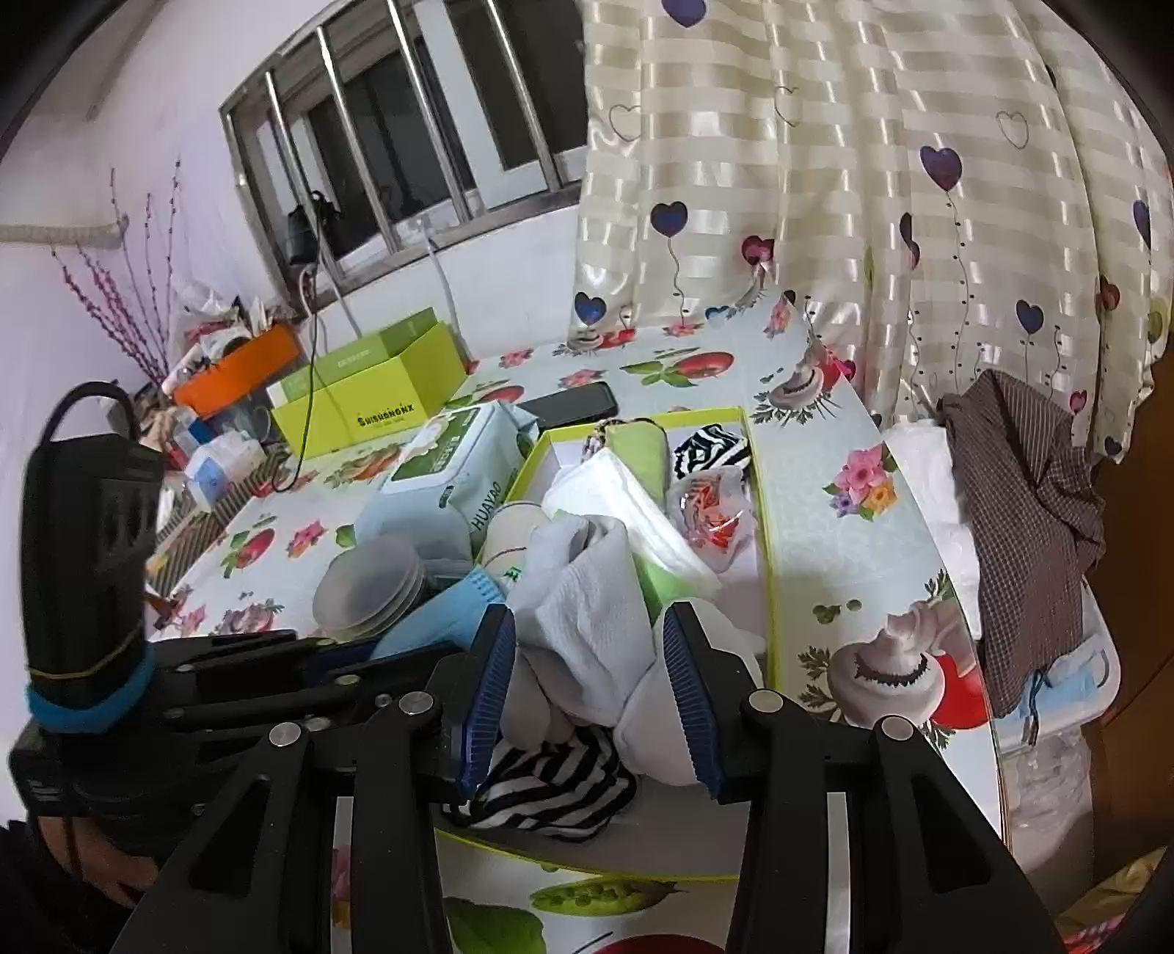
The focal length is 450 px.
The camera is 18.7 cm above the tabletop.
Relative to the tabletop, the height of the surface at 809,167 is 19.9 cm.
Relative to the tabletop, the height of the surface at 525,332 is 3.2 cm.
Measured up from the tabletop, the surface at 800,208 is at 14.7 cm.
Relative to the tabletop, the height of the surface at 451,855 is 0.0 cm.
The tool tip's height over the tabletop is 8.4 cm.
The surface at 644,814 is 0.0 cm above the tabletop.
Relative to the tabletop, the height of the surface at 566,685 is 6.0 cm.
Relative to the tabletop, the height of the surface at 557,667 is 6.5 cm.
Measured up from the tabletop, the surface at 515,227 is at 18.9 cm.
